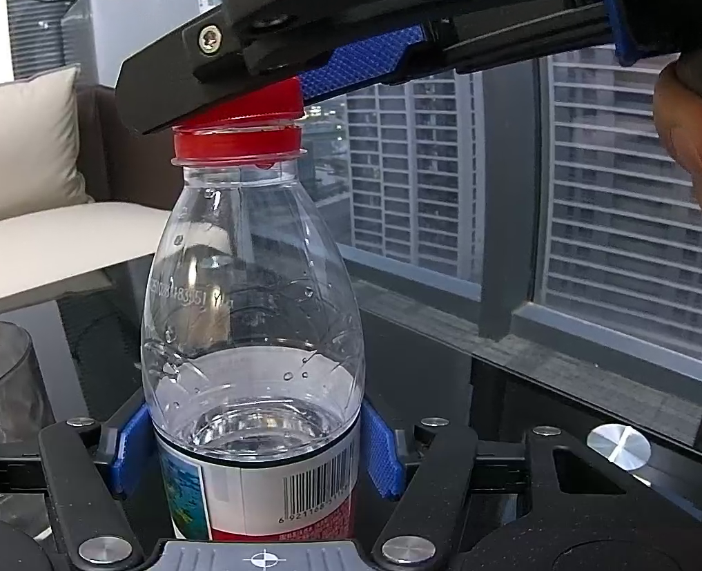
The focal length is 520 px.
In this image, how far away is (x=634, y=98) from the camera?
3.097ft

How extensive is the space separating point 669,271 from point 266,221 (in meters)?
1.144

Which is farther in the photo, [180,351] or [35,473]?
[180,351]

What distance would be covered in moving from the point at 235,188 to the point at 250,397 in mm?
50

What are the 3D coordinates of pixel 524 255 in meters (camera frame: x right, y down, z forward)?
(0.440, -0.072, 1.266)

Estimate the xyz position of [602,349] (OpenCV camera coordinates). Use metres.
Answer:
(0.605, 0.148, 1.140)

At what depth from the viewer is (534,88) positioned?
1100mm

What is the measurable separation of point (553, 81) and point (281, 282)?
115.6 centimetres

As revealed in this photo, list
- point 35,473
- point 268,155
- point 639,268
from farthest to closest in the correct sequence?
point 639,268 > point 268,155 > point 35,473

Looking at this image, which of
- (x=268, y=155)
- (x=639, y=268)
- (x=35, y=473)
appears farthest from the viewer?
(x=639, y=268)

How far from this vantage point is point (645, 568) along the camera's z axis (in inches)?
2.22

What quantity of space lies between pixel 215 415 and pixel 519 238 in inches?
47.88

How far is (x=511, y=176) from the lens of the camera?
116.6 cm

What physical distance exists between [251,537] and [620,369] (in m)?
1.204

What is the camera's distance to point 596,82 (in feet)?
3.271

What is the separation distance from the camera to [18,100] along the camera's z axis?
1019mm

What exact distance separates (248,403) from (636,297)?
1.187 m

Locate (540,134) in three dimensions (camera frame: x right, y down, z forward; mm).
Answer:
(454, -344, 1135)

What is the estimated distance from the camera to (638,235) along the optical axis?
1.037 metres

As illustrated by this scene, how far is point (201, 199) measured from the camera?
124mm

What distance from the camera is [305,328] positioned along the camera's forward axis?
12.6 cm

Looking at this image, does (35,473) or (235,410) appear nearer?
(35,473)
